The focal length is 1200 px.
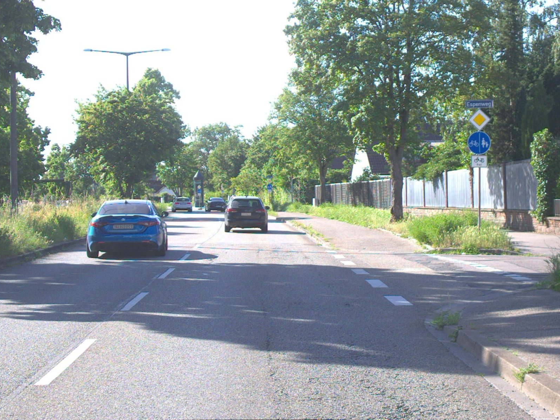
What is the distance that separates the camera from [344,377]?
10398 mm

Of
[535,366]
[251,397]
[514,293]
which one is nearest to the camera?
[251,397]

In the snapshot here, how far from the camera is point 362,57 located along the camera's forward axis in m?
40.5

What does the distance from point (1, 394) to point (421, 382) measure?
3.44m

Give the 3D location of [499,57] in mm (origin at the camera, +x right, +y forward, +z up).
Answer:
(9463, 51739, 6534)

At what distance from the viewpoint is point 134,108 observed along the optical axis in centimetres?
7707

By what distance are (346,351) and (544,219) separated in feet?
85.6

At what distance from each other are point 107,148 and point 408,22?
133 feet

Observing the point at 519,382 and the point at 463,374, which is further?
the point at 463,374

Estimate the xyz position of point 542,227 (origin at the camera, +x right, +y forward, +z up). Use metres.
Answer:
(8.11, 37.16, -0.54)

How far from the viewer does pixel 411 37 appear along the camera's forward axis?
131 feet

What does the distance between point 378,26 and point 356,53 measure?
119 inches

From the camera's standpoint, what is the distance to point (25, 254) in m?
27.8

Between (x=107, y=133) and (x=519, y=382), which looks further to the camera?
(x=107, y=133)

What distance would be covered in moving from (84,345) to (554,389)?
17.9ft

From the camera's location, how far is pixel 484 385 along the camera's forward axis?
9966mm

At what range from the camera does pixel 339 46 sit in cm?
4181

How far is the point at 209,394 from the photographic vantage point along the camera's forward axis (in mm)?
9434

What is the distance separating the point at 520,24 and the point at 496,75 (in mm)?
2907

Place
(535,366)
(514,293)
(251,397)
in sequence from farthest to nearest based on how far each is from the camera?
1. (514,293)
2. (535,366)
3. (251,397)

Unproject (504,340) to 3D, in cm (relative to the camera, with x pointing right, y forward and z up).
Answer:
(220, 1177, -127)

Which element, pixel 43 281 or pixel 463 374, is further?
pixel 43 281

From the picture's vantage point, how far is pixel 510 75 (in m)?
43.5
